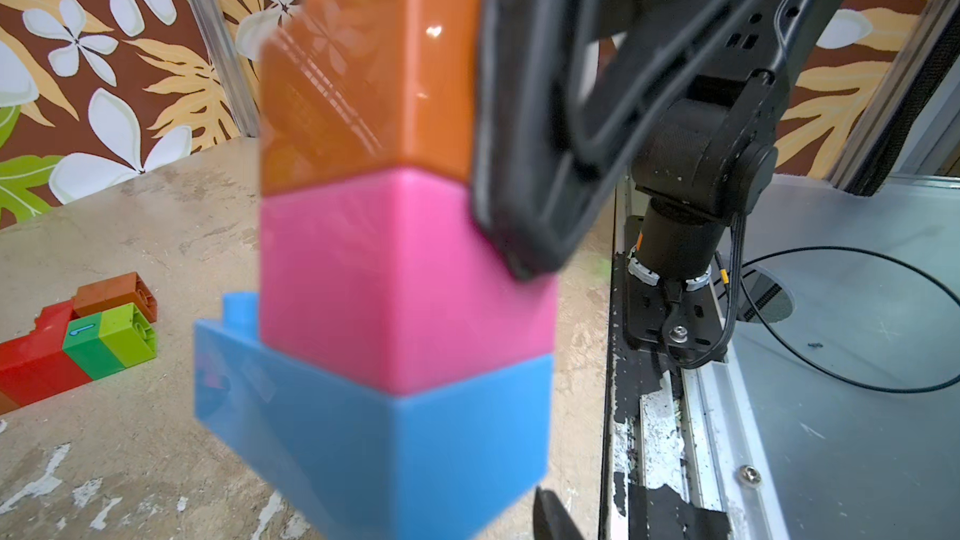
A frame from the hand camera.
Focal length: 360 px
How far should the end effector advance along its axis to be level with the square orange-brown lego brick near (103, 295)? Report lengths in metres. 0.195 m
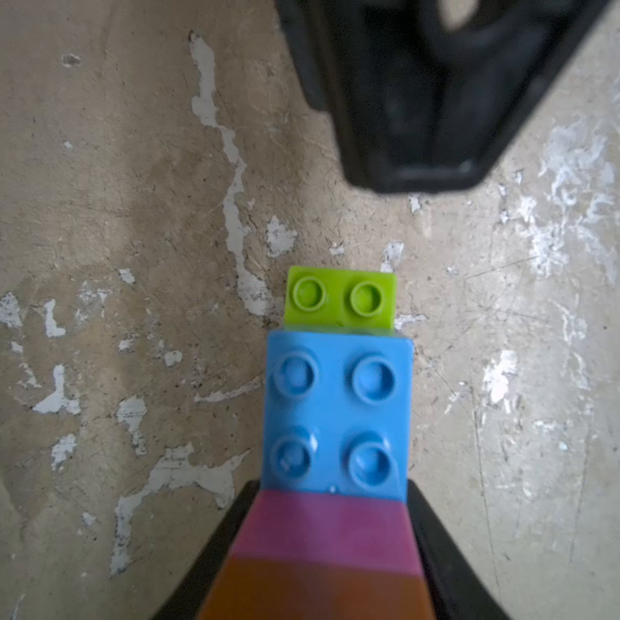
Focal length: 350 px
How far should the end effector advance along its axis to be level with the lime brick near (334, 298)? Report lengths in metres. 0.025 m
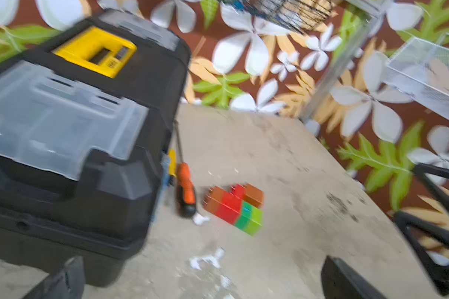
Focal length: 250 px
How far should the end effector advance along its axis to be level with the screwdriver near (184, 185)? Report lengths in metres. 0.277 m
